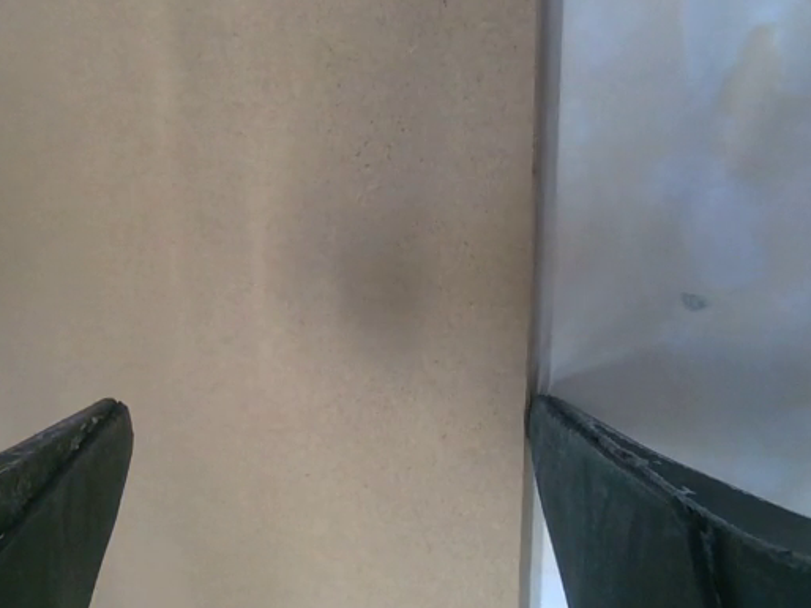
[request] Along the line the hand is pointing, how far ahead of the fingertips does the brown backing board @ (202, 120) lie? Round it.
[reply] Roughly 3 in
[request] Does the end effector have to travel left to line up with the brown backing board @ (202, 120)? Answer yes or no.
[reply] Yes
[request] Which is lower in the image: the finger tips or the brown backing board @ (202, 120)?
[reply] The finger tips
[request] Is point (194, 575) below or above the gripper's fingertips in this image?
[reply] Below
